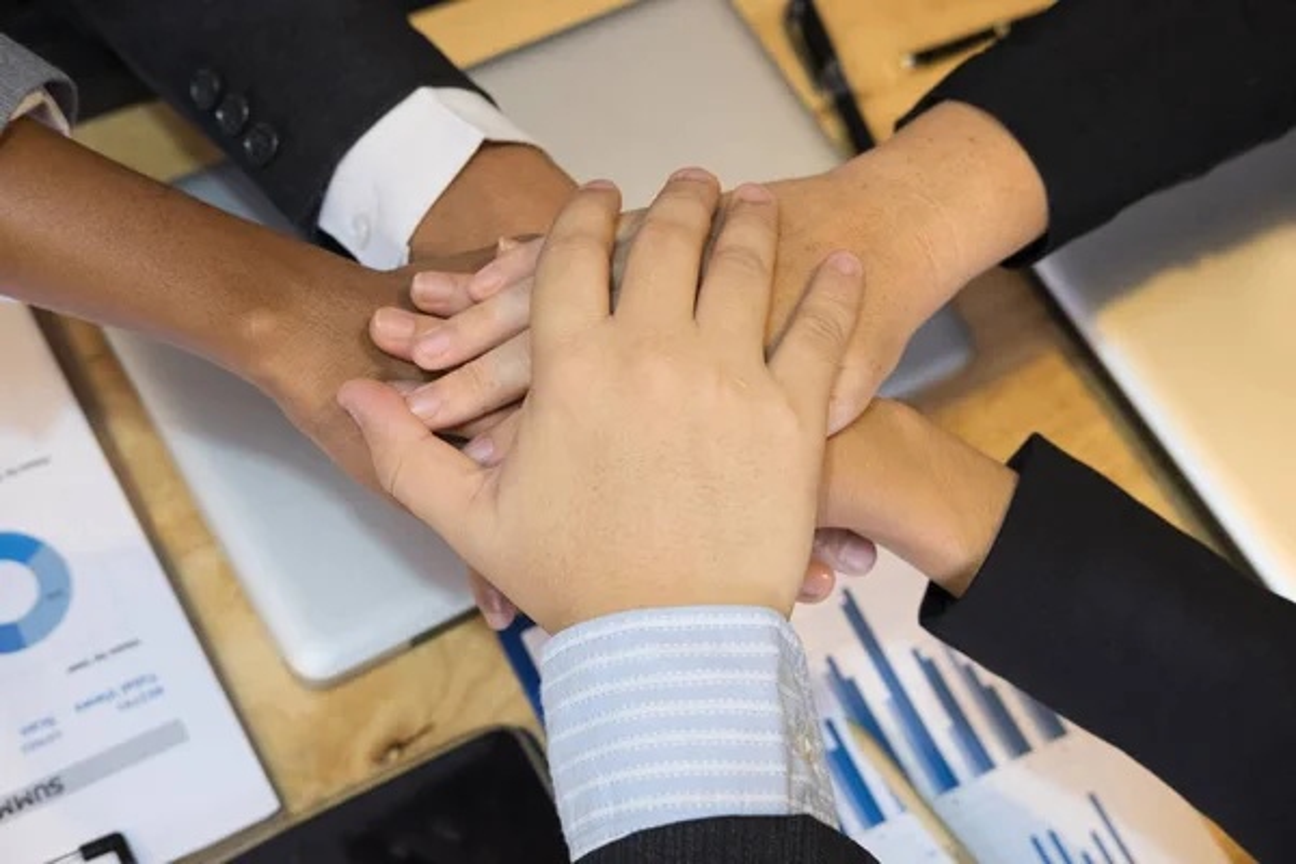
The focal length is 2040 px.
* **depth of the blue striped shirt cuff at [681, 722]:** 0.636 meters.
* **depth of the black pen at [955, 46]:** 0.944 meters.
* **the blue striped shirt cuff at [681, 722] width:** 0.085 meters.
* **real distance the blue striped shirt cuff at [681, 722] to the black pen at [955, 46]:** 0.429 meters.
